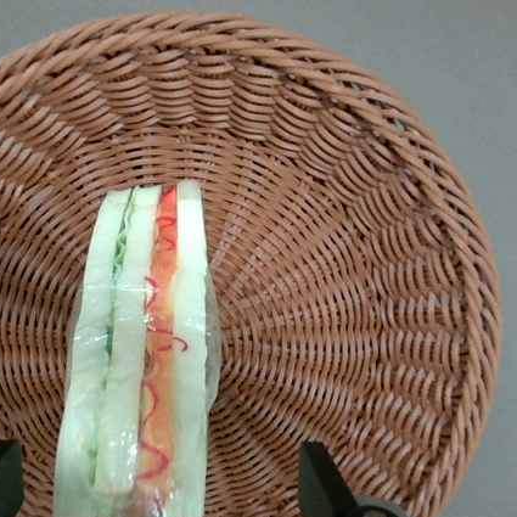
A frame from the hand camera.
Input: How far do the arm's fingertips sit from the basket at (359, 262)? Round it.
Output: 6 in.
